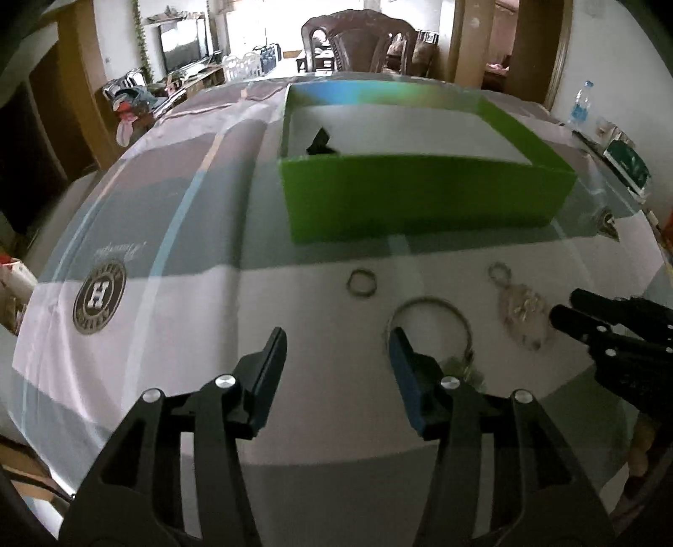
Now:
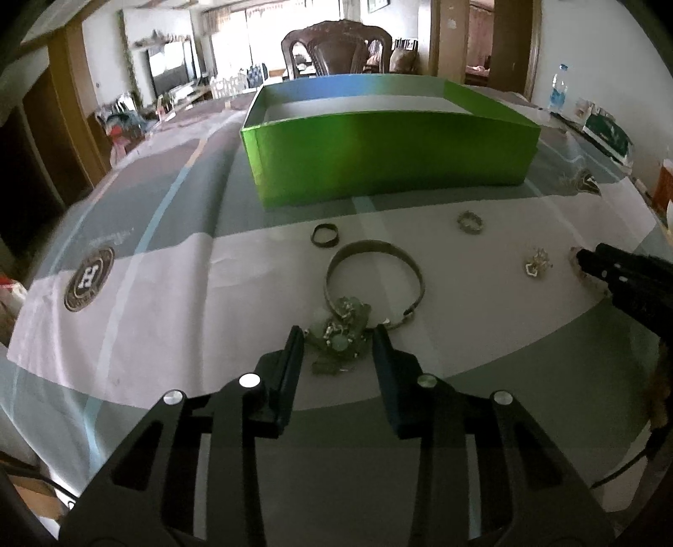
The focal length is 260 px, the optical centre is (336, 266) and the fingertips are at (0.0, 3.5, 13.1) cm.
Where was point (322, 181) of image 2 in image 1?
[357, 220]
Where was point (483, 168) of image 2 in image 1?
[517, 212]
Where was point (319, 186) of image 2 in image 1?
[354, 225]
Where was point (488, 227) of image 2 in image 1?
[517, 279]
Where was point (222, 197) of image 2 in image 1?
[245, 220]
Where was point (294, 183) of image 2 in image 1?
[328, 221]
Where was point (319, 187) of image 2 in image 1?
[353, 226]
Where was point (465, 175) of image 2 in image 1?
[496, 217]
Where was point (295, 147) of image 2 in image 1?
[330, 186]
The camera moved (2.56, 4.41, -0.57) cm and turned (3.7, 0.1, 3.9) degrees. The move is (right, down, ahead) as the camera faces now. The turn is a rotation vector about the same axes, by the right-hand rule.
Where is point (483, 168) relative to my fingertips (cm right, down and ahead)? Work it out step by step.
Same point in image 1: (517, 212)
Lens distortion: too large to triangulate
Estimated depth ≈ 20.4 cm
Right of the camera ≈ 13.9 cm
Down from the camera ≈ -9.3 cm
From the fingertips = (right, down, depth) - fingertips = (13.9, -9.3, 20.4) - (0.0, 3.5, 13.1) = (13.9, -12.8, 7.3) cm
Is that point where the fingertips would close? no
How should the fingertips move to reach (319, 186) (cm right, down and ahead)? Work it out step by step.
Same point in image 1: (354, 225)
Lens distortion: small
With the camera's turn undone = (354, 225) rotated by (-3.7, -0.1, -3.9) degrees = (351, 241)
Disparity in y = 241 - 186 = 55 px
Pixels from centre = 241 - 266 = -25 px
Depth = (focal length · move down - pixels from centre · move ahead) / disparity = (260 · 4.41 - (-25) · (-0.57)) / 55 = (1146.6 - 14.25) / 55 = 1132.35 / 55 = 20.6 cm
Right of the camera ≈ -1.4 cm
Down from the camera ≈ -6.6 cm
From the fingertips = (right, down, depth) - fingertips = (-1.4, -6.6, 20.6) - (0.0, 3.5, 13.1) = (-1.4, -10.1, 7.5) cm
Is that point where the fingertips would close? no
